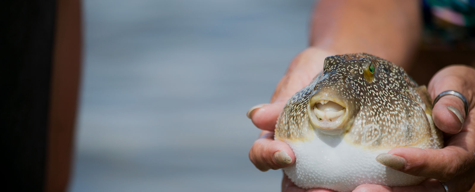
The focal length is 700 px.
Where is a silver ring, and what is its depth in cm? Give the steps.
Location: (454, 94)
Edge pixels: (437, 95), (468, 103)
Size in pixels = √((468 − 437)² + (103 − 95)²) = 32 px
True size ≈ 2.0 cm
Distance = focal length × true size ÷ size in pixels = 700 × 2.0 ÷ 32 = 43.8 cm
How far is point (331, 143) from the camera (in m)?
0.40
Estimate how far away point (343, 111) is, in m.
0.39
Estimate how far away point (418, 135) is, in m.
0.41
